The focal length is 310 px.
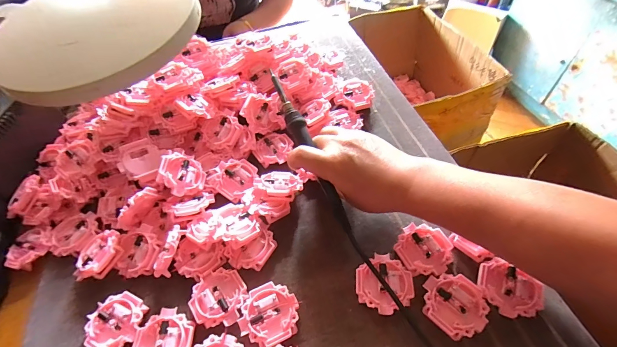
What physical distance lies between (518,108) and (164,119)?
56.51 inches

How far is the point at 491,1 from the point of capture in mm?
1419

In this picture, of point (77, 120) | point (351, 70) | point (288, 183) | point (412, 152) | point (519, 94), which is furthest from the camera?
point (519, 94)

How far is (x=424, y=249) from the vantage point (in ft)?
1.02

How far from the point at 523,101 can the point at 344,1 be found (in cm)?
128.7

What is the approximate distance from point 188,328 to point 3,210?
29.7 cm

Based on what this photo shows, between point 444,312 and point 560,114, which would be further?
point 560,114

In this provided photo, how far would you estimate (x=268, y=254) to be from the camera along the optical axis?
0.33 metres

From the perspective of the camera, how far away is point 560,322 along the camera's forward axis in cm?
27.1

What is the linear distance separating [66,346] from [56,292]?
6.2cm

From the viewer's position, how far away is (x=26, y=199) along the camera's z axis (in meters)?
0.38

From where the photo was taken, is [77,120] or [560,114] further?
[560,114]

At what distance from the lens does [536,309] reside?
27.0 centimetres

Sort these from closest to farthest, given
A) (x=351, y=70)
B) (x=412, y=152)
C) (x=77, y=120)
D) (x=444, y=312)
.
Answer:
(x=444, y=312) < (x=412, y=152) < (x=77, y=120) < (x=351, y=70)

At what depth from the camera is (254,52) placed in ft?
1.50

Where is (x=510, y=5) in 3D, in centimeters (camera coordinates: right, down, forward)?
(84.7, -70.6, 130.1)

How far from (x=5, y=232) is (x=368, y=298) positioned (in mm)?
430

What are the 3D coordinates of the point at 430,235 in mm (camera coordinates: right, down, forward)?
(125, 63, 318)

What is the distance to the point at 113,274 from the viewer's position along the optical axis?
333 mm

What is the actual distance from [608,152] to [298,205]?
2.055ft

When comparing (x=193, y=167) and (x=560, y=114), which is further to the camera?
(x=560, y=114)

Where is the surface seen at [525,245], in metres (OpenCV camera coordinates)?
(0.164, 0.054, 0.235)

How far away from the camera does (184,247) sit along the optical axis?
0.34m
